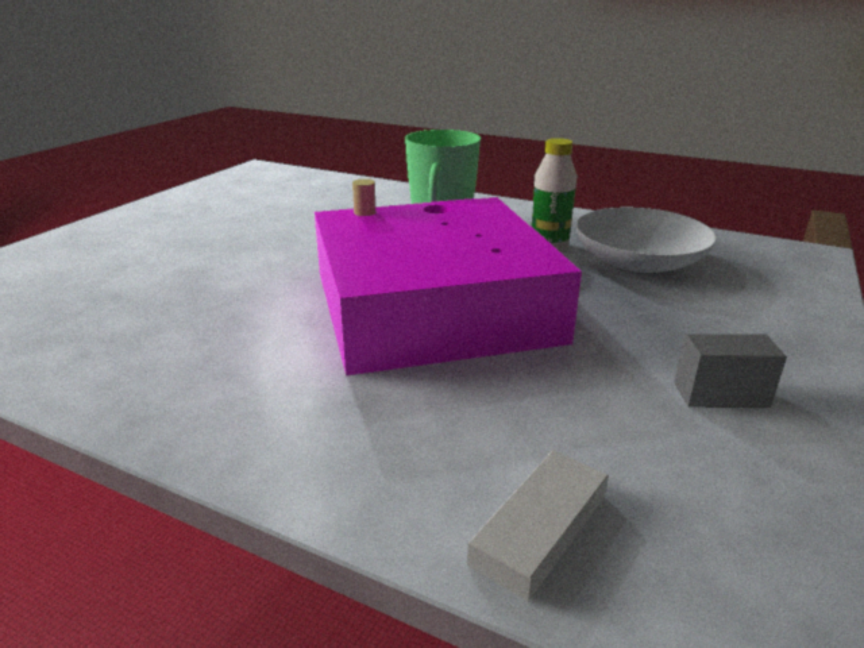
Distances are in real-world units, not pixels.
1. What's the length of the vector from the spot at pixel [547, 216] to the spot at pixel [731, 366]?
roughly 327 mm
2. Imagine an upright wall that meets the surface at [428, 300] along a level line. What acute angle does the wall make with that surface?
roughly 0°
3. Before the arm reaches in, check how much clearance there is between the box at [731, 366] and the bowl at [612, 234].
roughly 177 mm
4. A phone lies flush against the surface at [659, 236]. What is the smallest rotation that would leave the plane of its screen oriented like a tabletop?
roughly 35°
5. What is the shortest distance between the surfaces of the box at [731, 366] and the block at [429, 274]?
roughly 96 mm
